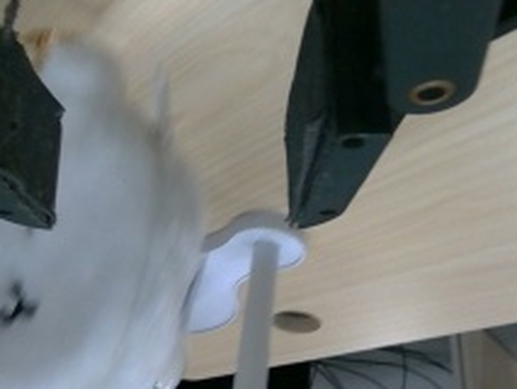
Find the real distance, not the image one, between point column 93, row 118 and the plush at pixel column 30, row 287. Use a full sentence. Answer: Measured point to point, point column 93, row 118 and the plush at pixel column 30, row 287 are 0.066 m apart.
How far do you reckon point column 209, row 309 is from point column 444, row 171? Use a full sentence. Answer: The 3D distance between point column 209, row 309 and point column 444, row 171 comes to 0.252 m.
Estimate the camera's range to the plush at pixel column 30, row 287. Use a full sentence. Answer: The distance between the camera and the plush at pixel column 30, row 287 comes out to 0.181 m.
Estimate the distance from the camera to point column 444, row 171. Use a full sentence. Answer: From where the picture was taken, point column 444, row 171 is about 0.331 m away.
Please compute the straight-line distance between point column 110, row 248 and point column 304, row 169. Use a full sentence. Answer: A straight line from point column 110, row 248 to point column 304, row 169 would be 0.085 m long.
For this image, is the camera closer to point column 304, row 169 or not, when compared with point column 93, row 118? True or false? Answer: True.
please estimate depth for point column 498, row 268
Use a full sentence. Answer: From the viewpoint of this photo, point column 498, row 268 is 0.407 m away.
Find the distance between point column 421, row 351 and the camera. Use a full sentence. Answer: The z-distance from the camera to point column 421, row 351 is 2.001 m.
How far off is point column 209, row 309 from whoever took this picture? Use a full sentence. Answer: Along the camera's viewing axis, point column 209, row 309 is 0.485 m out.
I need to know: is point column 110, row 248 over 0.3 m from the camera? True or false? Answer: False.
